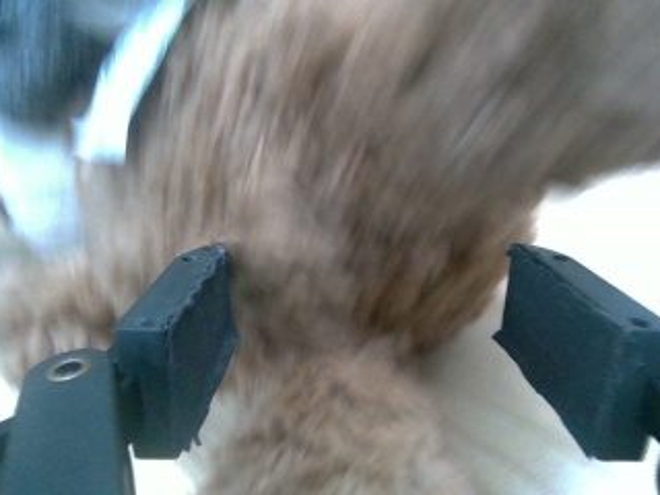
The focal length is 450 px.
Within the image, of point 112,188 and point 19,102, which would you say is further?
point 19,102

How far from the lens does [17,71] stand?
180 millimetres

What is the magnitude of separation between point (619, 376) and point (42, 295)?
17.0 centimetres

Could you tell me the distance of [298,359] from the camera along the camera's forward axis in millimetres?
120

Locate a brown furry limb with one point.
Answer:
[378,207]

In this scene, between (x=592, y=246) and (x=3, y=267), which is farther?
(x=3, y=267)

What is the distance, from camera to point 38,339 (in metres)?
0.155

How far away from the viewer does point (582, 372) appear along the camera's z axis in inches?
3.04

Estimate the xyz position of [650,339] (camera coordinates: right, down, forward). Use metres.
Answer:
(0.049, 0.014, 0.068)

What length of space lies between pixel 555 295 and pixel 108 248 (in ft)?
0.442

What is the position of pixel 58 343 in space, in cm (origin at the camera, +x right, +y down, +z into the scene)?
(-9.6, 3.4, 15.7)

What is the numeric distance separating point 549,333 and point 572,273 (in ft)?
0.040

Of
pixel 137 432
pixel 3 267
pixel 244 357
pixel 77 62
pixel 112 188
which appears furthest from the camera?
pixel 3 267

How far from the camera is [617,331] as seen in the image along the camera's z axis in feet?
0.227

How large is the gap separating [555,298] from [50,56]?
0.201 metres

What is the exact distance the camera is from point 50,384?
0.209 ft

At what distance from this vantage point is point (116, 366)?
0.226ft

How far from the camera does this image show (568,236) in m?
0.195
